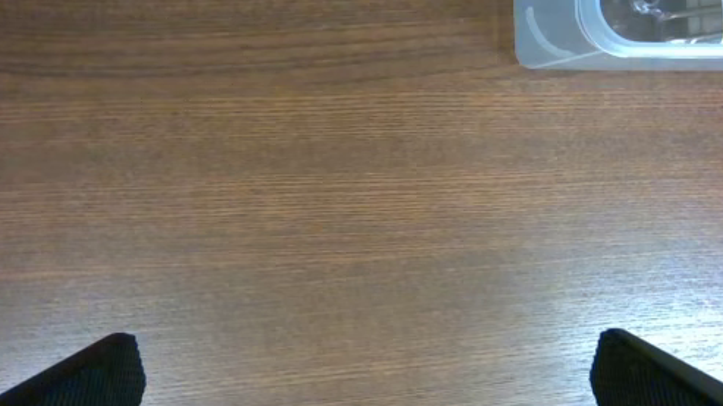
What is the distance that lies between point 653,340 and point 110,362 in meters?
0.314

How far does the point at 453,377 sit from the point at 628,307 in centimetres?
11.7

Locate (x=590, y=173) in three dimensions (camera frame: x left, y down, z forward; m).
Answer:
(-0.137, -0.018, 0.282)

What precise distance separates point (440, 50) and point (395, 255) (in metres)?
0.121

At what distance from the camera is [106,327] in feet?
0.895

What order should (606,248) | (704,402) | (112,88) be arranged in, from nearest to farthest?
(704,402), (112,88), (606,248)

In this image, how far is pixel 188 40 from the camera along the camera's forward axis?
0.855 feet

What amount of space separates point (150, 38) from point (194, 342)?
17.2cm

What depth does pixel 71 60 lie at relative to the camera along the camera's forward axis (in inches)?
10.14

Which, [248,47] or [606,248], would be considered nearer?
[248,47]

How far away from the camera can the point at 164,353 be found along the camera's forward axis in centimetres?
27.6

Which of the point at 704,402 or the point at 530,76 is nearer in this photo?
the point at 704,402

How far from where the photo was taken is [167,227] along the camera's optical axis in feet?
0.884

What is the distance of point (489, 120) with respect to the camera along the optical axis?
27.5 cm

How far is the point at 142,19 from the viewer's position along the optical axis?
10.16 inches

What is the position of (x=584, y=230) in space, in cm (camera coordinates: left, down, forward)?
(-13.5, 1.7, 28.5)

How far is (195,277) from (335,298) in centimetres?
8.0

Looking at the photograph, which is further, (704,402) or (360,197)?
(360,197)

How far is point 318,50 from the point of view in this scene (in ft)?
0.870

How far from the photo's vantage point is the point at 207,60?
0.262 metres

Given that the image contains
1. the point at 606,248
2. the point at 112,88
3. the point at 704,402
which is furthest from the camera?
the point at 606,248

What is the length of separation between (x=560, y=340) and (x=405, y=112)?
6.64 inches

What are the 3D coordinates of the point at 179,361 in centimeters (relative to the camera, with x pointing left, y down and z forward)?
(10.4, 9.1, 27.7)
